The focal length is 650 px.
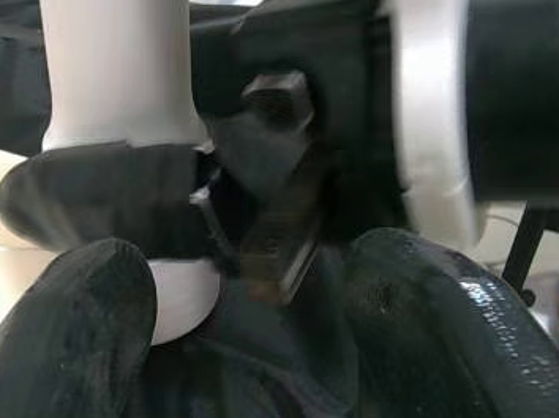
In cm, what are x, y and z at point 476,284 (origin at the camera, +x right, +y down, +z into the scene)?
(2.1, 0.8, 7.3)

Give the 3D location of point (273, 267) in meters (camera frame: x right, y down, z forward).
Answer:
(-0.001, 0.010, 0.112)

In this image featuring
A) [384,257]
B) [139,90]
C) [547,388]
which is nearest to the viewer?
[547,388]

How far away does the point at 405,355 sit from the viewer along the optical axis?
7.9 centimetres

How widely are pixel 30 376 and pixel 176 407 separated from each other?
0.12m

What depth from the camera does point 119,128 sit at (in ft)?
0.53

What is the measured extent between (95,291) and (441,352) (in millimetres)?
40

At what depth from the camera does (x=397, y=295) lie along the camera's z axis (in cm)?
8.0

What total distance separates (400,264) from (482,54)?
0.05m

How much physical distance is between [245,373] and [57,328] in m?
0.13

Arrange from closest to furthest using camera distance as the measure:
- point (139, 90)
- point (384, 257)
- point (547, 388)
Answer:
point (547, 388) → point (384, 257) → point (139, 90)

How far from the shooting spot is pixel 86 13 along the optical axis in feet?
0.49

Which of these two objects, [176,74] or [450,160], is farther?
[176,74]

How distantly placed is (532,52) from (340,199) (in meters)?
0.04

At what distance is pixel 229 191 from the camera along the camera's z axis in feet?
0.41

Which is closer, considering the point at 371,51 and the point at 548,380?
the point at 548,380

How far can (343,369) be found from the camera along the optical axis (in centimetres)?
19.3

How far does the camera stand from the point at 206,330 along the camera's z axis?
20.0 cm

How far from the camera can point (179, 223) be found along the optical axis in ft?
0.41

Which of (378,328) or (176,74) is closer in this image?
(378,328)

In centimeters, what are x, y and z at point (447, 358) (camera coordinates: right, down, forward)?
(1.7, 1.6, 6.9)

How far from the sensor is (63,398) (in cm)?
5.9

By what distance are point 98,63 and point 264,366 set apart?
0.323ft
